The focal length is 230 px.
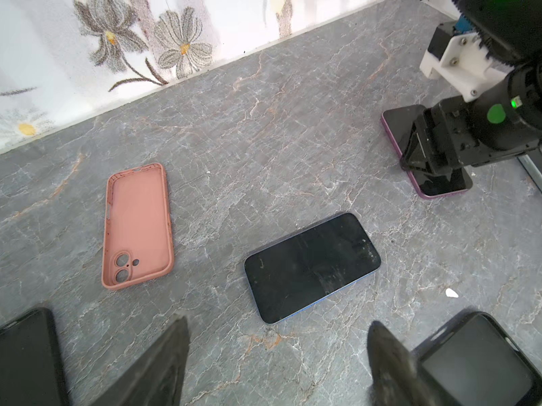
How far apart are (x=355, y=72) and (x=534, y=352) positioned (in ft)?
1.365

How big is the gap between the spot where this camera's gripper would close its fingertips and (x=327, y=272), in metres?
0.166

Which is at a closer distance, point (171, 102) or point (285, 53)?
point (171, 102)

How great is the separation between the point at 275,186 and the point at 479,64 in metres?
0.244

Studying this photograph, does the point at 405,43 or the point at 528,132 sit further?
the point at 405,43

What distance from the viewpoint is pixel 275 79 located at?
0.403 metres

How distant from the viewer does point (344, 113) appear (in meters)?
0.360

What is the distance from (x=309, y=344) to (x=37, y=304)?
297mm

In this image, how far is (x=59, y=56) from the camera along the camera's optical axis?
0.345 meters

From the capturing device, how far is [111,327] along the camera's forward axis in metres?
0.245

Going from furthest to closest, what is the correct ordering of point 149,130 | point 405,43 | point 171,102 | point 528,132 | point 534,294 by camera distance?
point 405,43
point 171,102
point 149,130
point 534,294
point 528,132

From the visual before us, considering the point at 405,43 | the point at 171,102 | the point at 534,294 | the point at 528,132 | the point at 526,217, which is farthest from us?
the point at 405,43

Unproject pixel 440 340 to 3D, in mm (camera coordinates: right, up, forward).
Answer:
(169, -128, 222)

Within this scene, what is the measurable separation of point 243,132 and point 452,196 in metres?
0.302

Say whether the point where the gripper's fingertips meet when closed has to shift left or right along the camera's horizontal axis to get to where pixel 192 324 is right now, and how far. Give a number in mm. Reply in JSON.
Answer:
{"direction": "left", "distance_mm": 83}

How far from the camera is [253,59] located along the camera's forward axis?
1.413ft

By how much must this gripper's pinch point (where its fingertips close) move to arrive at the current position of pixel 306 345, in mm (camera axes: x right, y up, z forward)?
(34, -83, 133)

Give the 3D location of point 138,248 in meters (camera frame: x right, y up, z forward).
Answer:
(-0.158, -0.050, 0.277)

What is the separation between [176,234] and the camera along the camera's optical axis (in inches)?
11.22

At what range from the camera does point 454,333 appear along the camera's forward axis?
22.0cm

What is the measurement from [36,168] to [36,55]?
0.150 meters

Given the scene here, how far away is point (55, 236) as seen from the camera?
0.960ft

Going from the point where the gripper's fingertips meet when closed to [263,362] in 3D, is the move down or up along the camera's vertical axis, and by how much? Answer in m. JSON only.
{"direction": "down", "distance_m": 0.096}

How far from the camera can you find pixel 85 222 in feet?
0.980

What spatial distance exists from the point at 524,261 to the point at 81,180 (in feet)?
1.866

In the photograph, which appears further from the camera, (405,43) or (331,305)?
(405,43)

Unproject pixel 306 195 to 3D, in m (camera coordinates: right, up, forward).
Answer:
(0.048, 0.010, 0.300)
